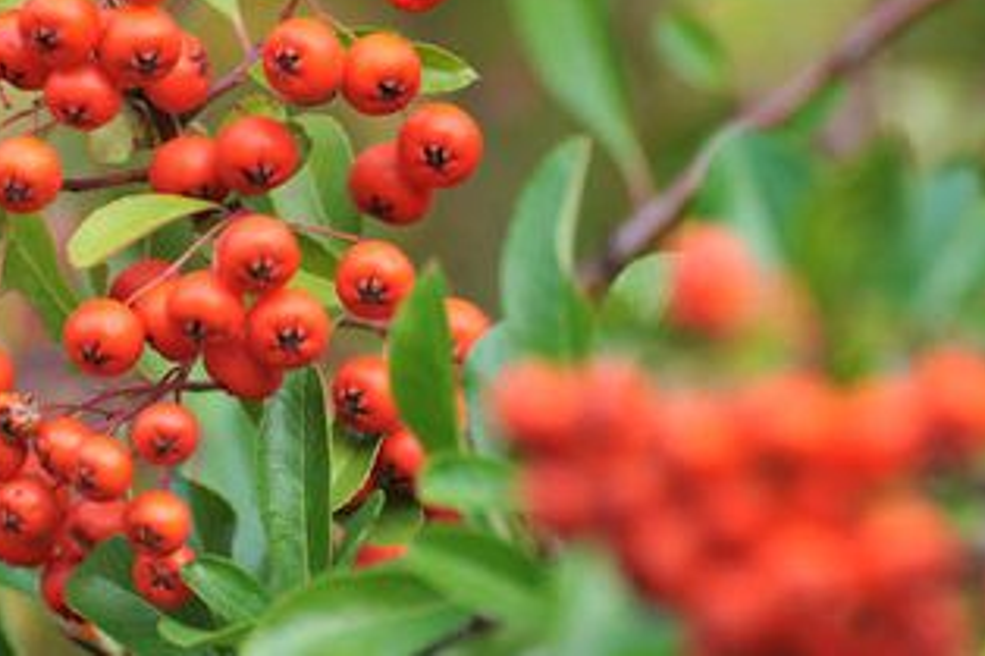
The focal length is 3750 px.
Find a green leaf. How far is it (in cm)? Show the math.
Position in the image: (296, 481)
Endpoints: (293, 585), (296, 371)
Size in the image = √((296 - 293)² + (585 - 371)²) = 214 px
Physical size ≈ 1.9 cm
Distance from the camera = focal length · physical size / size in the image = 3750 · 1.9 / 214 = 33.3 cm
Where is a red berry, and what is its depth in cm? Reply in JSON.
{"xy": [305, 61], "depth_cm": 32.7}
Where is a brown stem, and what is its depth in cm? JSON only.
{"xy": [788, 102], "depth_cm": 44.6}
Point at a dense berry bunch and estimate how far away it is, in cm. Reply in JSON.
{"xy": [149, 309], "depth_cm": 33.0}
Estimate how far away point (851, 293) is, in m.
0.255
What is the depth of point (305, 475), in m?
0.334
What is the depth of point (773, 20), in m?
0.533
